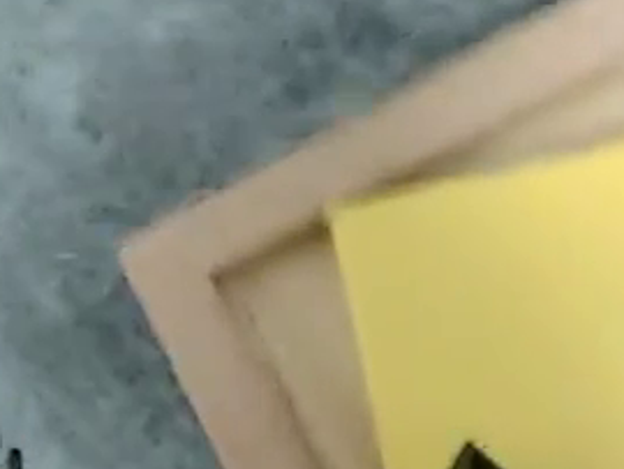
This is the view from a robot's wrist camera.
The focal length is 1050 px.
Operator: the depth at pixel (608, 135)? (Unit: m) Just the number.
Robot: 0.168
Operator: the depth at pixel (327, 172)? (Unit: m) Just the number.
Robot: 0.157
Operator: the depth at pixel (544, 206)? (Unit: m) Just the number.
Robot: 0.164
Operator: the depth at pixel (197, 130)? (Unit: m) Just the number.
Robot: 0.174
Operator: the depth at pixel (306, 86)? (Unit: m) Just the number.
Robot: 0.175
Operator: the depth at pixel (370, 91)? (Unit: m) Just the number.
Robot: 0.174
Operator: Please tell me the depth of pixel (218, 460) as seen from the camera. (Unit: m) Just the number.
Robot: 0.171
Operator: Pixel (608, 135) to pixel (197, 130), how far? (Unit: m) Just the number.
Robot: 0.062
